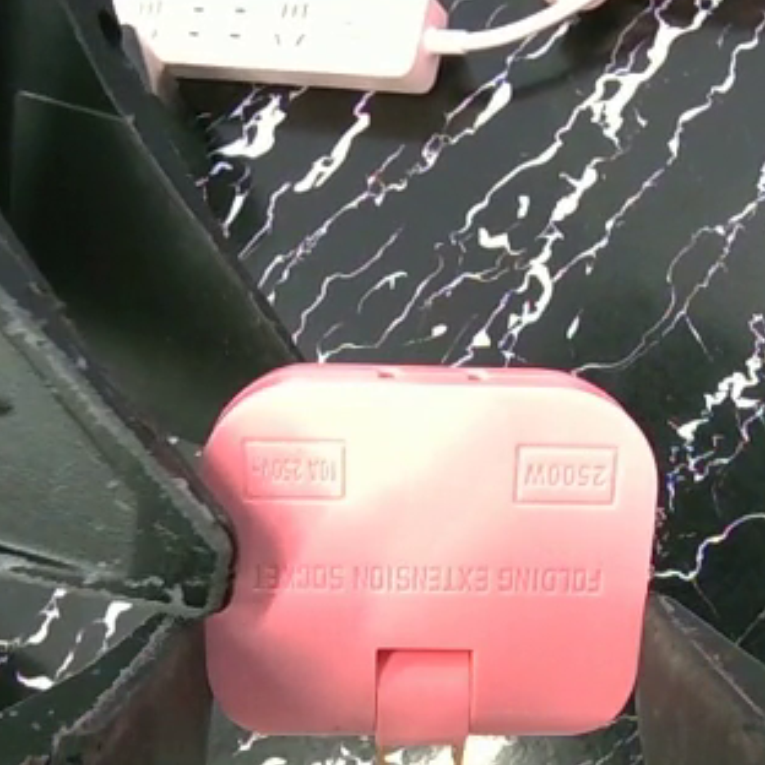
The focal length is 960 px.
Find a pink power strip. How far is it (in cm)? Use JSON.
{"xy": [442, 528], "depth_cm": 13.4}
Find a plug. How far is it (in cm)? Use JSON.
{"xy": [224, 30], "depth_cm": 49.1}
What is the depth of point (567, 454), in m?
0.13
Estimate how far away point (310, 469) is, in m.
0.13
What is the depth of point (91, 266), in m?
0.16
